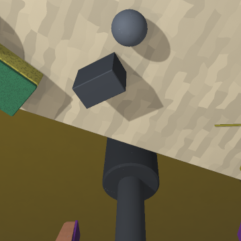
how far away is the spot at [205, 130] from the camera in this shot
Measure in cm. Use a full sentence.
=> The estimated depth of the spot at [205, 130] from the camera is 42.9 centimetres.
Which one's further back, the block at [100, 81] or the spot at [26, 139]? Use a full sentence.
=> Checking the block at [100, 81] against the spot at [26, 139], the farther from the camera turns out to be the spot at [26, 139].
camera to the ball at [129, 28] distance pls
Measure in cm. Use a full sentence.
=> From the lens, the ball at [129, 28] is about 30.6 centimetres away.
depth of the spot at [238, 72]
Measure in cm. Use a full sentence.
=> Relative to the camera, the spot at [238, 72] sits at a depth of 37.3 centimetres.
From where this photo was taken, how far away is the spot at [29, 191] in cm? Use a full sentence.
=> The depth at the spot at [29, 191] is 144.4 centimetres.
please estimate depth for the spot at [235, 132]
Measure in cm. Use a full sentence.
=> The z-distance from the camera to the spot at [235, 132] is 42.8 centimetres.
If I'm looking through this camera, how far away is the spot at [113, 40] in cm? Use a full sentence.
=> From the viewpoint of this photo, the spot at [113, 40] is 35.4 centimetres away.
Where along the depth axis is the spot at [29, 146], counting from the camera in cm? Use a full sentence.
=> From the lens, the spot at [29, 146] is about 127.9 centimetres away.
